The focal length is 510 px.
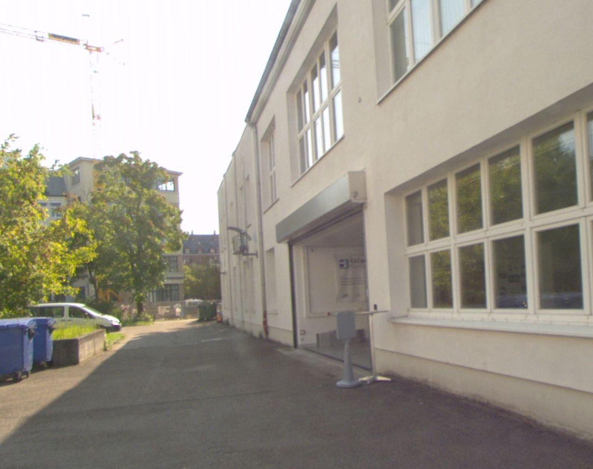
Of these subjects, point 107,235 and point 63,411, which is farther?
point 107,235

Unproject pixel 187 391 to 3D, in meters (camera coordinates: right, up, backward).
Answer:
(-1.98, -2.98, -9.63)

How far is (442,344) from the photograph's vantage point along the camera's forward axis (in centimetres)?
652

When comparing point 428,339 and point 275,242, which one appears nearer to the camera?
point 428,339

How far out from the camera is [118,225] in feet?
149

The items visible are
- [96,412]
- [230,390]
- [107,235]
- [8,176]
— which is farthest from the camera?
[107,235]

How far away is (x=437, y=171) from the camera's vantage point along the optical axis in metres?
6.59

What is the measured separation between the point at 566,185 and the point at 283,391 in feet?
18.3

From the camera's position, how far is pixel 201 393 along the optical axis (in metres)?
9.31

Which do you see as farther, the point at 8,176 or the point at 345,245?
the point at 8,176

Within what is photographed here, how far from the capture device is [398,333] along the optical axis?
25.8 feet

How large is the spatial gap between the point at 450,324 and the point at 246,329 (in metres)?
18.6

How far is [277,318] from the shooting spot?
17.6 meters

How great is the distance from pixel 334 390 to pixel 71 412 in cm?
417

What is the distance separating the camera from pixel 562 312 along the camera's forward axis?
9.29m

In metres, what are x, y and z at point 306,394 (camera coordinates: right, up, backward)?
(0.19, -2.59, -7.96)

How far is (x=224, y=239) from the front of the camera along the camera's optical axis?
34.1 meters

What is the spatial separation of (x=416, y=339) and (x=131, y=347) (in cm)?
1656

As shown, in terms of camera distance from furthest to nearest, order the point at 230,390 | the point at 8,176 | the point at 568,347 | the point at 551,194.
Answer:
the point at 8,176 → the point at 230,390 → the point at 551,194 → the point at 568,347

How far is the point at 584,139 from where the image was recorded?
14.9 ft

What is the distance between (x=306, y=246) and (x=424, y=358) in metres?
8.33

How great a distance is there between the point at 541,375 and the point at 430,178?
10.4 feet

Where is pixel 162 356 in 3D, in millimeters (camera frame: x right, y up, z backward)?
(-4137, -3928, -16479)
